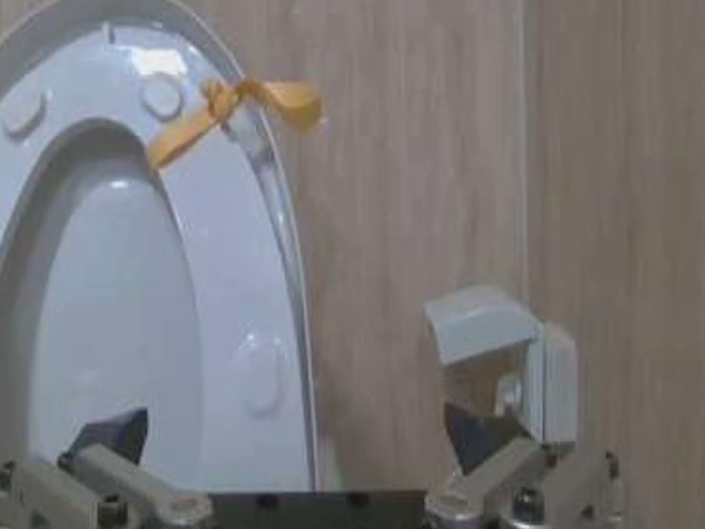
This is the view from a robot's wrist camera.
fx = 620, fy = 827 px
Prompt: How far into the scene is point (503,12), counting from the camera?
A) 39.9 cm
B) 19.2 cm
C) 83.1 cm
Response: C

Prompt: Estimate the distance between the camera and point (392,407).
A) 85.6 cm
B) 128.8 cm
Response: A

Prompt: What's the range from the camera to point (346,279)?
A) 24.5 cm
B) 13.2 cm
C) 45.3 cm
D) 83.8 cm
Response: D

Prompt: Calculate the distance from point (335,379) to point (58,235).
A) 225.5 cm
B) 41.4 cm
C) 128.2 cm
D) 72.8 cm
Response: B

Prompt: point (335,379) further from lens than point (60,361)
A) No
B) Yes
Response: B

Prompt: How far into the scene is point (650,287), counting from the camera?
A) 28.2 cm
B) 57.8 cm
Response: B

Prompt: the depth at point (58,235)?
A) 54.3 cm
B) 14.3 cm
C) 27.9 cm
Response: A

